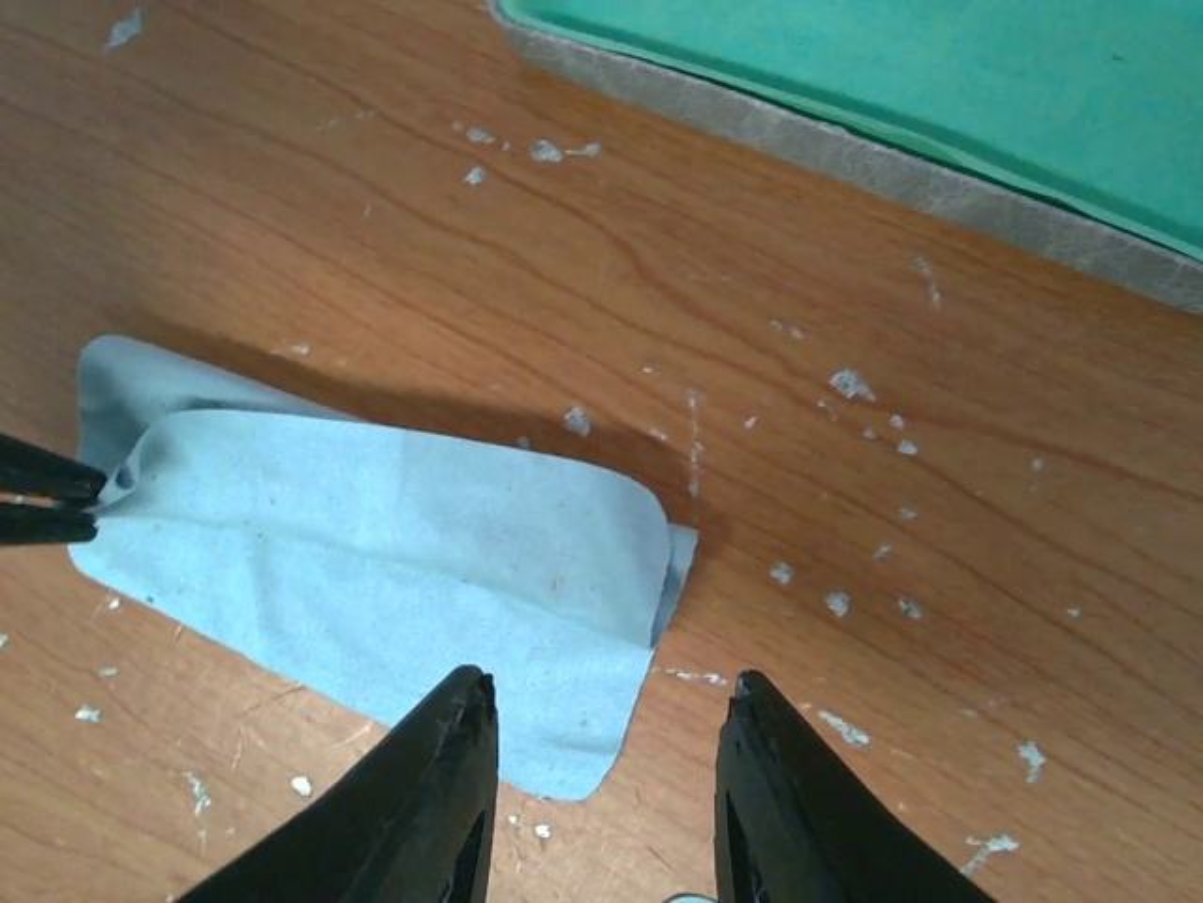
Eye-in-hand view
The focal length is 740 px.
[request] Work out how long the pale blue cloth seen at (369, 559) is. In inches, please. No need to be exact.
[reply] About 5 inches.
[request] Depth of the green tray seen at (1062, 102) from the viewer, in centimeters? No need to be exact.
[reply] Its depth is about 14 centimeters.
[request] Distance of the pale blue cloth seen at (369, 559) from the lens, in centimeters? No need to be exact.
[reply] Roughly 16 centimeters from the viewpoint.
